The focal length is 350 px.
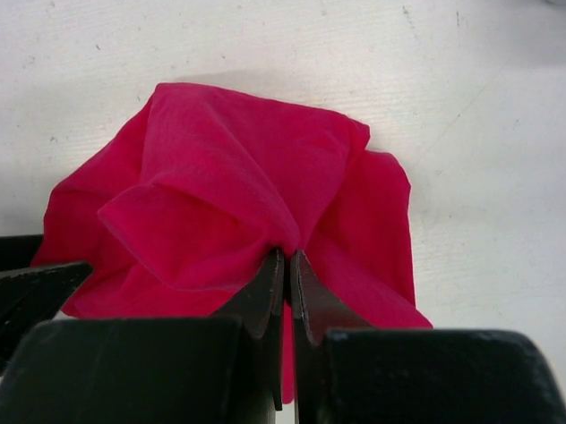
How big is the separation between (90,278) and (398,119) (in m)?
0.304

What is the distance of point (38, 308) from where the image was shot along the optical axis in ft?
0.836

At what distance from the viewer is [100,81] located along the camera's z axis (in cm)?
30.7

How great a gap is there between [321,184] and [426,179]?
0.114 metres

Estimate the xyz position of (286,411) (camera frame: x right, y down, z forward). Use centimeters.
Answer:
(0.3, 19.2, 33.4)

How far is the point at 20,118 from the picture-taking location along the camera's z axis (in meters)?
0.315

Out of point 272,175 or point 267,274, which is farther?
point 272,175

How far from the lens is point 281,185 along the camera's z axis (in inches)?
9.00

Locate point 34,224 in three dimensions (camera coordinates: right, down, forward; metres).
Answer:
(-0.230, 0.011, 0.327)

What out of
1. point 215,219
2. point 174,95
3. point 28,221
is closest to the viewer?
point 215,219

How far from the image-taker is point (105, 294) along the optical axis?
31.3 cm

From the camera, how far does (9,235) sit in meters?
0.330

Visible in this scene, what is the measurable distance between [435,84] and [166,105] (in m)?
0.219

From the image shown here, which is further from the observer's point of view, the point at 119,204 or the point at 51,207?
the point at 51,207

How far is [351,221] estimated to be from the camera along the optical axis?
28.7cm

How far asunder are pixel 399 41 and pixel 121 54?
235 mm

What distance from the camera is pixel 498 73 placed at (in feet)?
0.946

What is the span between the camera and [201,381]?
0.101 feet

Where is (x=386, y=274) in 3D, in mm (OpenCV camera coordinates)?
(87, 52, 293)

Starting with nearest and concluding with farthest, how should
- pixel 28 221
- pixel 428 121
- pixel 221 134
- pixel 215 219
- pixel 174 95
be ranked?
pixel 215 219, pixel 221 134, pixel 174 95, pixel 428 121, pixel 28 221

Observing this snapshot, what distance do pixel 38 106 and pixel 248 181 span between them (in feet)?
0.831

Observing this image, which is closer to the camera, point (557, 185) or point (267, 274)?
point (267, 274)

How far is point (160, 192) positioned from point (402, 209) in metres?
0.193
